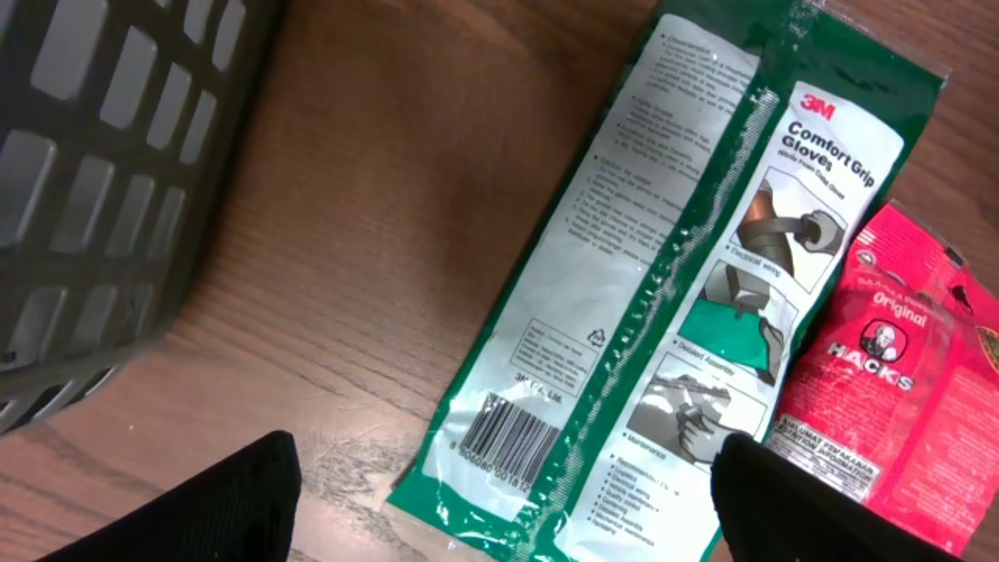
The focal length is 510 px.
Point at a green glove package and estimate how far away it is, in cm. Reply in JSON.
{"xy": [740, 161], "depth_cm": 22.8}
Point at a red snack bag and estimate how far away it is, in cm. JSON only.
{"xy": [885, 428], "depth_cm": 21.3}
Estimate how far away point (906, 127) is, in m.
0.237
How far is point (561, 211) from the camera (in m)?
0.234
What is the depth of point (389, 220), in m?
0.238
